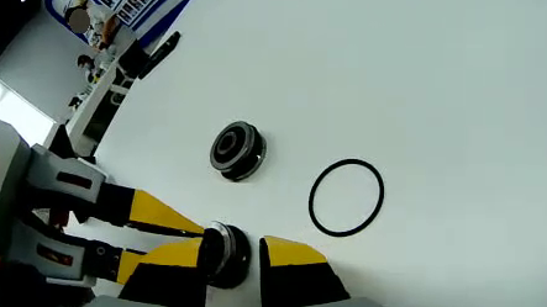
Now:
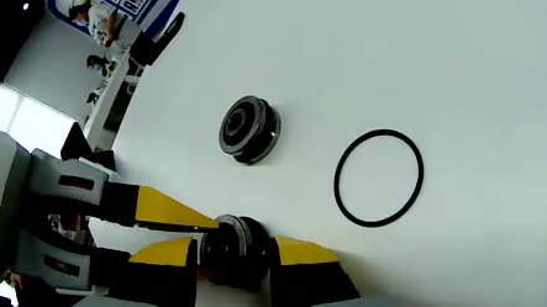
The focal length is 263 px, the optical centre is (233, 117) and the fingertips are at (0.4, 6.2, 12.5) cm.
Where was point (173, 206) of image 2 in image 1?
[165, 210]
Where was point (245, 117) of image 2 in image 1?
[235, 140]
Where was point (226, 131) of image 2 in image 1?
[217, 150]
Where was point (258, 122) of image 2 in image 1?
[247, 145]
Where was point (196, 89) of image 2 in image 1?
[188, 108]
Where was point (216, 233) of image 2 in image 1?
[207, 238]
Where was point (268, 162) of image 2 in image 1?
[252, 180]
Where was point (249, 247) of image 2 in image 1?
[233, 252]
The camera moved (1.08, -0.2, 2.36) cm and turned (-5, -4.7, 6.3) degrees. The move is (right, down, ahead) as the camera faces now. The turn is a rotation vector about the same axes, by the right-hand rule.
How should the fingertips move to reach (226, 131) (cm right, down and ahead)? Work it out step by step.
Match in image 1: (217, 150)
Lens distortion: small
With the camera's turn undone = (217, 150) rotated by (5, 4.7, -6.3) degrees = (241, 127)
Parallax in x = 241 - 226 = 15 px
Pixels from centre = 241 - 233 = 8 px
Depth = (focal length * move right - pixels from centre * move ahead) / parallax = (263 * 1.08 - 8 * 2.36) / 15 = (284.04 - 18.88) / 15 = 265.16 / 15 = 17.7 cm
Right of the camera = (x - centre x) * depth / focal length = (226 - 233) * 17.7 / 263 = -0.5 cm
Down from the camera = (y - centre y) * depth / focal length = (131 - 117) * 17.7 / 263 = 0.9 cm
From the fingertips = (right, down, depth) - fingertips = (-0.5, 0.9, 17.7) - (0.4, 6.2, 12.5) = (-0.9, -5.3, 5.2) cm
Would the fingertips close on that exact spot? no
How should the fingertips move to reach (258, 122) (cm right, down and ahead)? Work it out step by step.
Match in image 1: (247, 145)
Lens distortion: small
With the camera's turn undone = (247, 145) rotated by (5, 4.7, -6.3) degrees = (270, 119)
Parallax in x = 270 - 258 = 12 px
Pixels from centre = 270 - 233 = 37 px
Depth = (focal length * move right - pixels from centre * move ahead) / parallax = (263 * 1.08 - 37 * 2.36) / 12 = (284.04 - 87.32) / 12 = 196.72 / 12 = 16.4 cm
Right of the camera = (x - centre x) * depth / focal length = (258 - 233) * 16.4 / 263 = 1.6 cm
Down from the camera = (y - centre y) * depth / focal length = (122 - 117) * 16.4 / 263 = 0.3 cm
From the fingertips = (right, down, depth) - fingertips = (1.6, 0.3, 16.4) - (0.4, 6.2, 12.5) = (1.2, -5.9, 3.9) cm
Would the fingertips close on that exact spot? no
